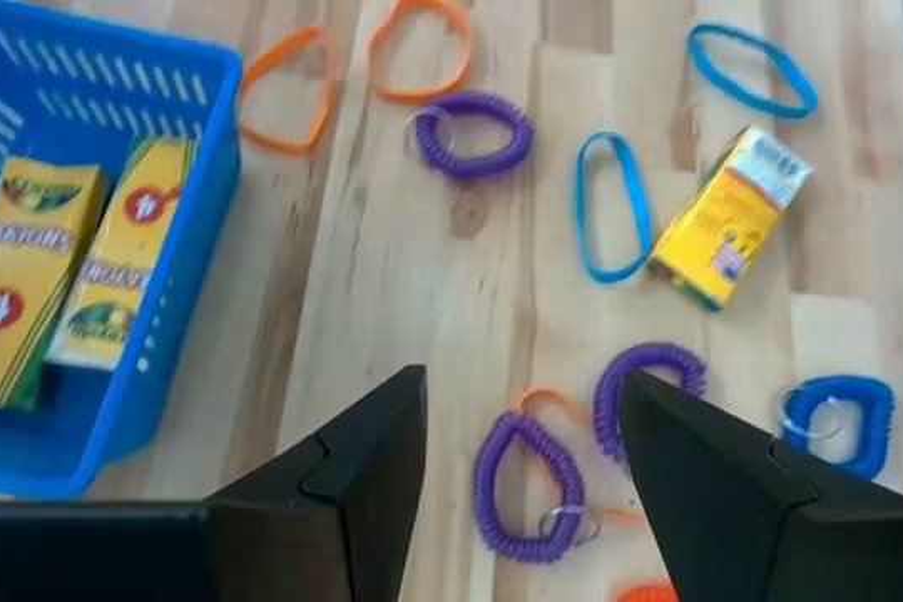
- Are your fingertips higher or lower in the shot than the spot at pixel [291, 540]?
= higher
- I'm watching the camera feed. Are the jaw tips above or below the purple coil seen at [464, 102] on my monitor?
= below
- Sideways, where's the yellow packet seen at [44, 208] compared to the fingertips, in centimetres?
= left 17.5
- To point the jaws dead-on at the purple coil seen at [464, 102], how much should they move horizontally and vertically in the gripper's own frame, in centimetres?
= left 1.5; up 5.8
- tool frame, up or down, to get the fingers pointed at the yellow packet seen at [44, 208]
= up
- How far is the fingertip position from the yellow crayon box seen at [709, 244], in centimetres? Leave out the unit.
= 16.9
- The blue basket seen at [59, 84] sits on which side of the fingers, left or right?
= left
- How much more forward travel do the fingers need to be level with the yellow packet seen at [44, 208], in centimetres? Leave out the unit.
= 10.8
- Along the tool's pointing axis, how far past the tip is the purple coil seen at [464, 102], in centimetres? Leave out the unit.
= 17.7
